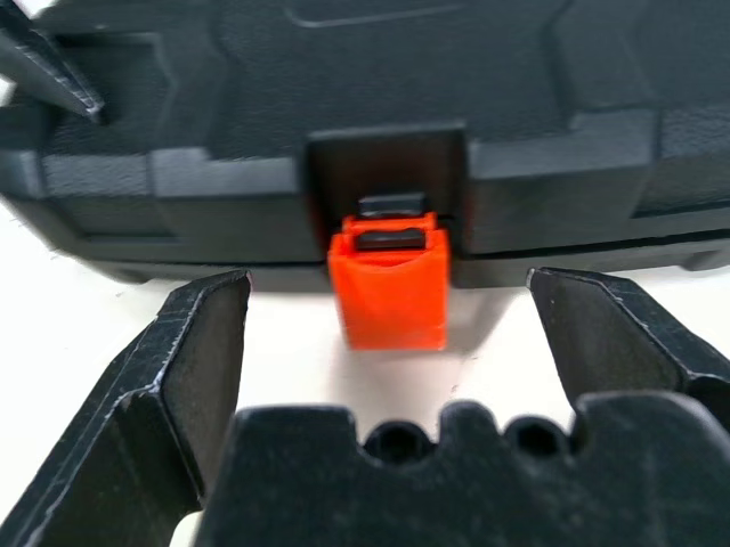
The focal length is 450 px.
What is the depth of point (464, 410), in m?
0.054
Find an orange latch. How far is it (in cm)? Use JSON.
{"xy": [388, 285], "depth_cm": 11.0}
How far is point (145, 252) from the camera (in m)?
0.131
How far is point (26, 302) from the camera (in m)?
0.161
